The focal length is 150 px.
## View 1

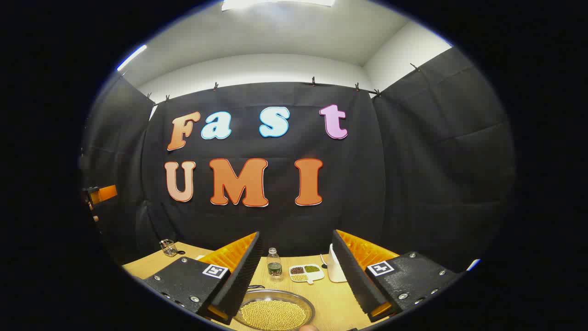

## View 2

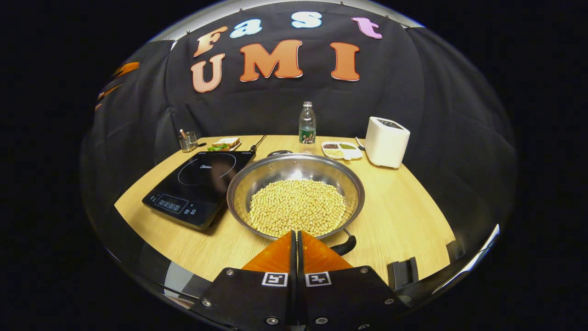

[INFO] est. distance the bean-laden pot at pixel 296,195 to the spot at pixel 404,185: 333 mm
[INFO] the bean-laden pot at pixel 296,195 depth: 318 mm
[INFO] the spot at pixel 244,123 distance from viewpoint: 805 mm
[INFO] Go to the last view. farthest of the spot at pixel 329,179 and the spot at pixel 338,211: the spot at pixel 329,179
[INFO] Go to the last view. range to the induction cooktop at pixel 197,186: 282 mm
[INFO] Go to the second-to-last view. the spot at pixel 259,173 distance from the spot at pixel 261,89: 677 mm
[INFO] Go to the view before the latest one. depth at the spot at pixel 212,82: 1143 mm
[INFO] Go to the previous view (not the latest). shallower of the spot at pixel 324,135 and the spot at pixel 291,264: the spot at pixel 291,264
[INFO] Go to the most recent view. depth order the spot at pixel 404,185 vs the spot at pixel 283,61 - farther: the spot at pixel 283,61
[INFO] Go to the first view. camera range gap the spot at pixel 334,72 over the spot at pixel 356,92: 271 mm
